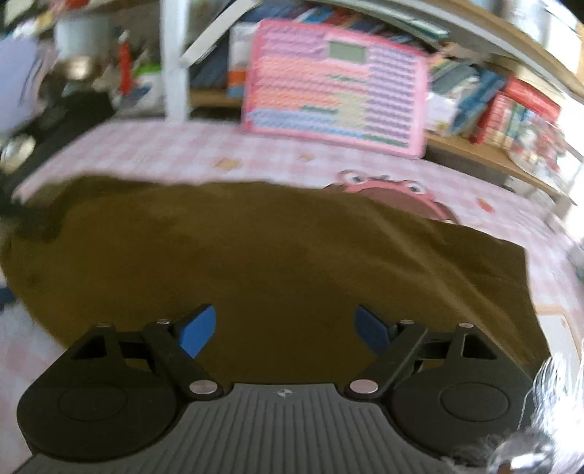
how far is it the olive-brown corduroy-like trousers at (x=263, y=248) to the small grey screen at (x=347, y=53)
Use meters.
0.381 m.
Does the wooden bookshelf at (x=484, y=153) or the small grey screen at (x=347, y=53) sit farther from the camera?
The wooden bookshelf.
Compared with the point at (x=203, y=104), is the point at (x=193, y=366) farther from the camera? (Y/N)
N.
